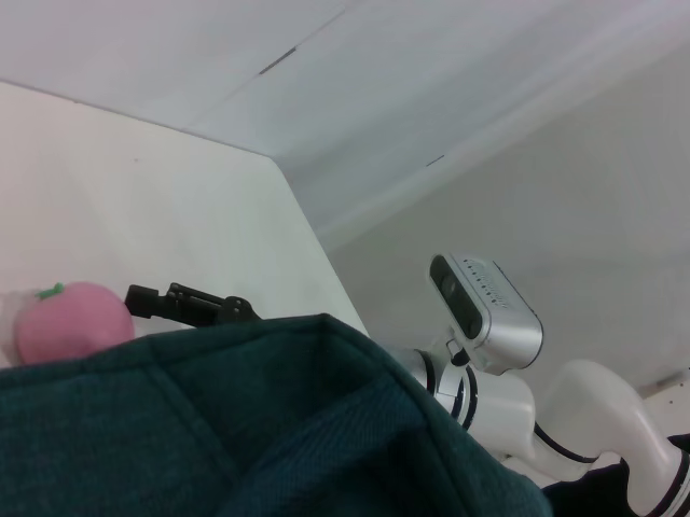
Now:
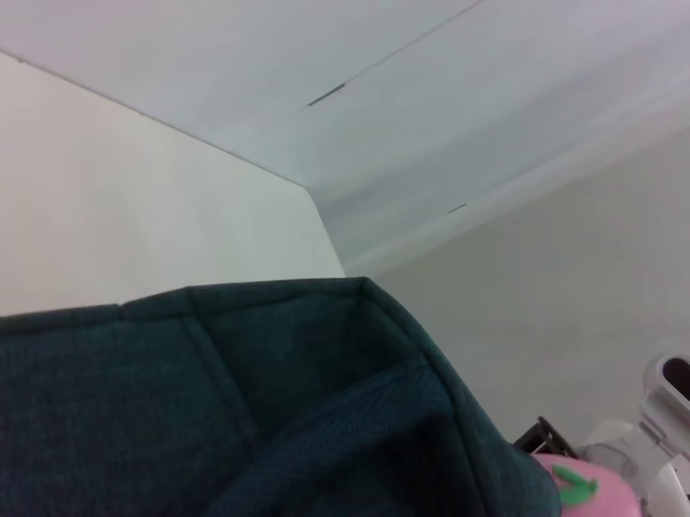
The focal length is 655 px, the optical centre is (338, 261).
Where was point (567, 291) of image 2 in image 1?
[549, 234]
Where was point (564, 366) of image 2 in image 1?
[551, 310]
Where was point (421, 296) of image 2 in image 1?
[403, 252]
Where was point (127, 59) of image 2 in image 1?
[49, 46]
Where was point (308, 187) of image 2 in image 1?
[273, 157]
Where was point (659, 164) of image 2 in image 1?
[634, 97]
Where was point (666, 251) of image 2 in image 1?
[646, 186]
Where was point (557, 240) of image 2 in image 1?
[536, 184]
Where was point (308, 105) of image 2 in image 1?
[259, 73]
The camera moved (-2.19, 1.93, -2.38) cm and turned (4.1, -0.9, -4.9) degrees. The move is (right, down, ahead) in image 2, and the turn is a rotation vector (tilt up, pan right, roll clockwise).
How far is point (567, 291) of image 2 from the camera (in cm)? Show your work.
Same point in image 1: (549, 234)
Lens distortion: small
Without the rotation = (549, 234) rotated by (-4.1, 0.9, 4.9) degrees = (560, 299)
Disparity in y = 299 - 291 = 8 px, too small to triangulate
Depth by eye ≈ 149.4 cm
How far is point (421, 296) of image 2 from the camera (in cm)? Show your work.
Same point in image 1: (403, 252)
Lens distortion: small
Without the rotation = (403, 252) rotated by (-4.1, 0.9, 4.9) degrees = (412, 305)
Disparity in x = 412 - 421 = -9 px, too small to triangulate
Depth by eye ≈ 156.7 cm
